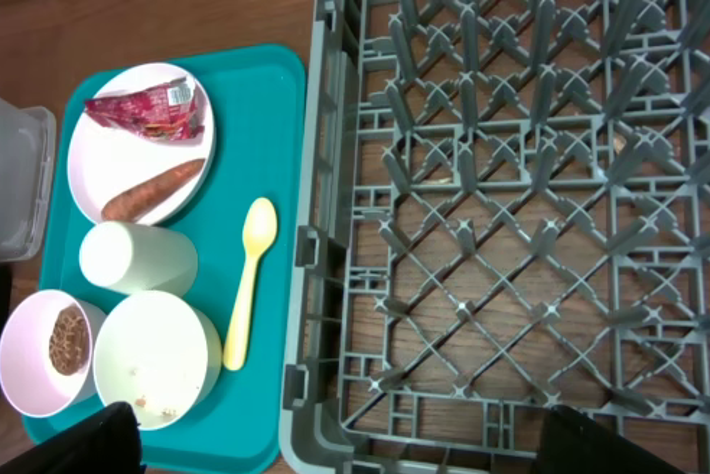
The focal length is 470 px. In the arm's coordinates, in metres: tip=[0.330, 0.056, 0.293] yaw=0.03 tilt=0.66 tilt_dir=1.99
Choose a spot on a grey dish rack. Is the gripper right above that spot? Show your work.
Grey dish rack: at (570, 151)
Where the gripper would land: (444, 365)
Offset right in the image ~ 0.100 m
Offset up in the image ~ 0.160 m
Image right, in the arm's axes = (cos(yaw), sin(yaw)) = (cos(0.03), sin(0.03)) = (1.000, 0.030)
Image up, in the arm's axes = (-sin(yaw), cos(yaw)) = (-0.030, 1.000)
Move = offset right * image right + offset up * image up = 0.100 * (1.000, 0.030) + 0.160 * (-0.030, 1.000) = (0.095, 0.163) m
New position = tip + move = (0.330, 0.056) + (0.095, 0.163) = (0.425, 0.219) m
Length of the move = sqrt(0.095**2 + 0.163**2) = 0.189 m
Lined up (within 0.02 m)? 0.189 >= 0.02, so no
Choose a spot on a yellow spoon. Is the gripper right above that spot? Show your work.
Yellow spoon: at (260, 230)
Where the gripper would land: (444, 365)
Offset right in the image ~ -0.165 m
Offset up in the image ~ 0.119 m
Image right, in the arm's axes = (cos(yaw), sin(yaw)) = (cos(0.03), sin(0.03)) = (1.000, 0.030)
Image up, in the arm's axes = (-sin(yaw), cos(yaw)) = (-0.030, 1.000)
Move = offset right * image right + offset up * image up = -0.165 * (1.000, 0.030) + 0.119 * (-0.030, 1.000) = (-0.169, 0.114) m
New position = tip + move = (0.330, 0.056) + (-0.169, 0.114) = (0.161, 0.170) m
Length of the move = sqrt((-0.169)**2 + 0.114**2) = 0.204 m
Lined up (within 0.02 m)? 0.204 >= 0.02, so no
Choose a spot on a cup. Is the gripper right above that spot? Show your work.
Cup: at (137, 257)
Where the gripper would land: (444, 365)
Offset right in the image ~ -0.245 m
Offset up in the image ~ 0.084 m
Image right, in the arm's axes = (cos(yaw), sin(yaw)) = (cos(0.03), sin(0.03)) = (1.000, 0.030)
Image up, in the arm's axes = (-sin(yaw), cos(yaw)) = (-0.030, 1.000)
Move = offset right * image right + offset up * image up = -0.245 * (1.000, 0.030) + 0.084 * (-0.030, 1.000) = (-0.248, 0.077) m
New position = tip + move = (0.330, 0.056) + (-0.248, 0.077) = (0.082, 0.133) m
Length of the move = sqrt((-0.248)**2 + 0.077**2) = 0.260 m
Lined up (within 0.02 m)? 0.260 >= 0.02, so no
